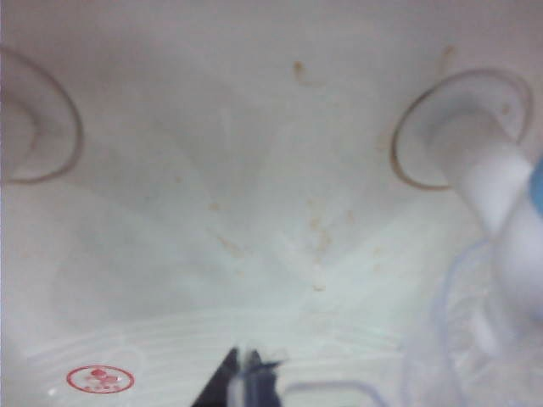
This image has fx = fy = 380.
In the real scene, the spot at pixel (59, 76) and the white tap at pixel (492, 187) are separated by 92 millimeters, point to point.
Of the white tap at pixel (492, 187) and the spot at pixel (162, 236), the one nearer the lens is the white tap at pixel (492, 187).
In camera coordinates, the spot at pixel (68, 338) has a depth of 129 millimeters.
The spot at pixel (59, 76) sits 76 millimeters from the camera.
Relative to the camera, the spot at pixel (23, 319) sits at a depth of 120 millimeters.
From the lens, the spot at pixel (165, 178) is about 95 millimeters away.
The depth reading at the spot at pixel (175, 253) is 111 millimeters.
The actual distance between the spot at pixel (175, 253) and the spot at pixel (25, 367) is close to 77 millimeters.
